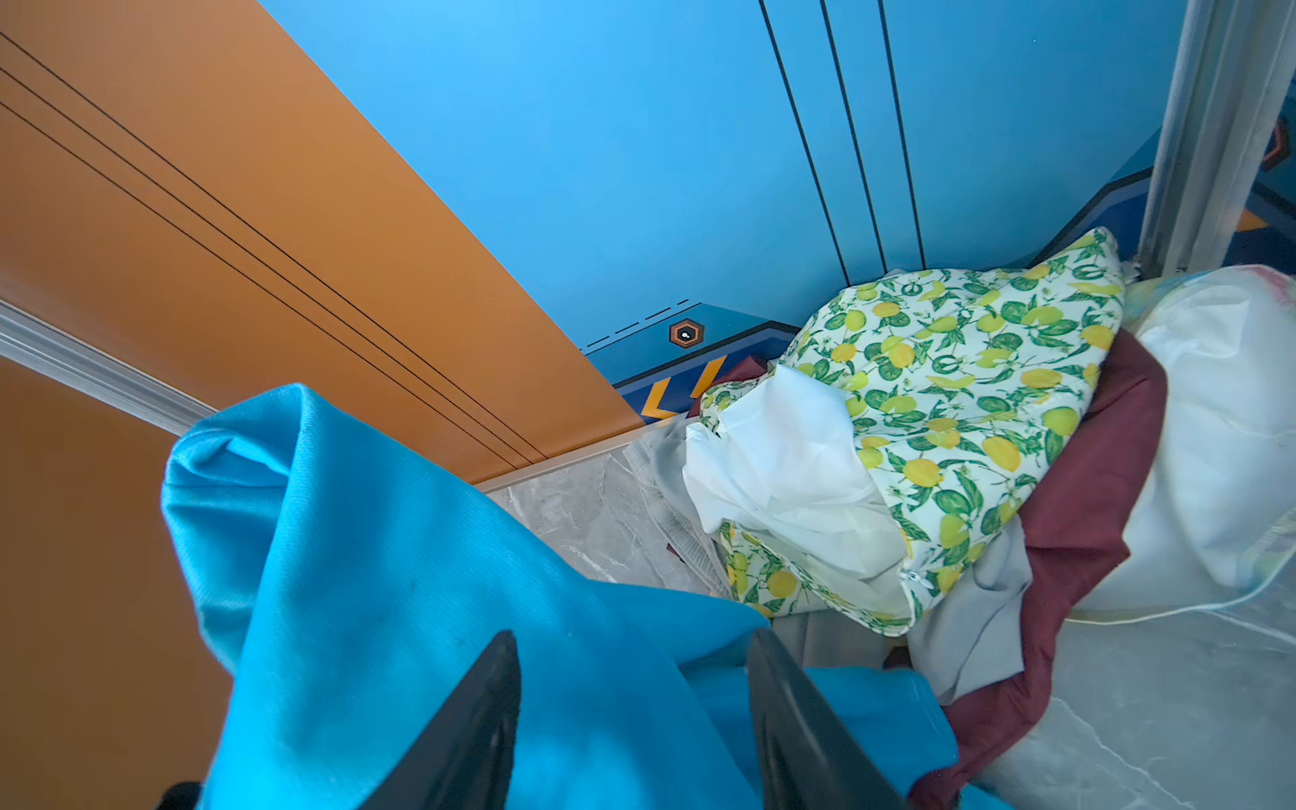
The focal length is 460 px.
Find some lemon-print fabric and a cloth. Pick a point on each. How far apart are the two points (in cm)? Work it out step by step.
Lemon-print fabric: at (965, 358), depth ≈ 37.7 cm
Cloth: at (965, 639), depth ≈ 31.5 cm
Difference in the image plane ≈ 19.2 cm
Depth difference = 37.7 − 31.5 = 6.2 cm
Straight-line distance = √(difference in the image plane² + depth difference²) = √(19.2² + 6.2²) = 20.2 cm
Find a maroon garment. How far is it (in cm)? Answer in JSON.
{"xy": [1077, 507], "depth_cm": 30.5}
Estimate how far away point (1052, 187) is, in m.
0.416
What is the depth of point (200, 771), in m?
0.637
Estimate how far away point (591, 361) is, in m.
0.614
